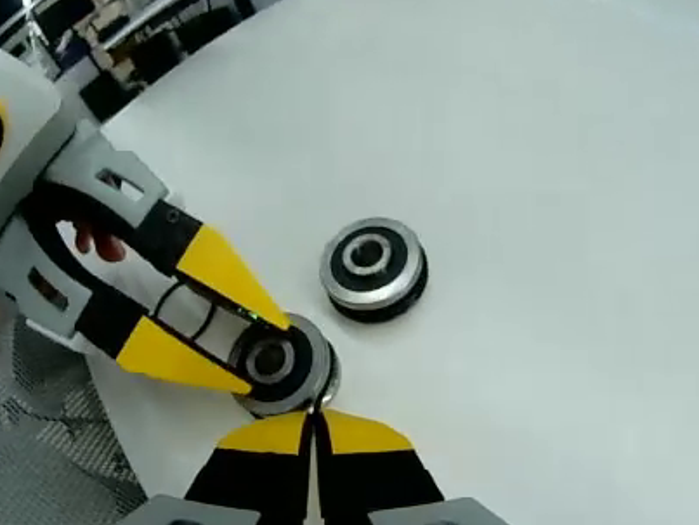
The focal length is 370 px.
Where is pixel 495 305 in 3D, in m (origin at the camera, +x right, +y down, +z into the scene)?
(0.058, 0.018, 0.137)

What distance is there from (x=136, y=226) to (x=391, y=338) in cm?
10.8

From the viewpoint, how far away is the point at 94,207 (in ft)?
0.399

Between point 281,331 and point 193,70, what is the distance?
0.483m

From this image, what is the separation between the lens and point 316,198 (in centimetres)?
20.1

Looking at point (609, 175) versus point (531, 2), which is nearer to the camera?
point (609, 175)

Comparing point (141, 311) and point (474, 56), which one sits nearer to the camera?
point (141, 311)

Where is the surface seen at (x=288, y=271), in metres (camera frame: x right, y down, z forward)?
(-0.030, 0.004, 0.177)

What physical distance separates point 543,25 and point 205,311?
1.201 ft

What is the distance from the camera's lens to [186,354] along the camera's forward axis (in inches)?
4.51

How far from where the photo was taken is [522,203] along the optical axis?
0.159 metres

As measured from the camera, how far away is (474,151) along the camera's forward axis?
0.187 m

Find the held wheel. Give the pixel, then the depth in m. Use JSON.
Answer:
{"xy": [278, 362], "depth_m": 0.130}

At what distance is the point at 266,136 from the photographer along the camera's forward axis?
0.259 metres

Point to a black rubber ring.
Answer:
(401, 295)

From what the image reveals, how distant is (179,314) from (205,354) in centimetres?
7.4

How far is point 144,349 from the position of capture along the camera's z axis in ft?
0.362

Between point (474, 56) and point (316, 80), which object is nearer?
point (474, 56)

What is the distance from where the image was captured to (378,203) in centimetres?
18.6
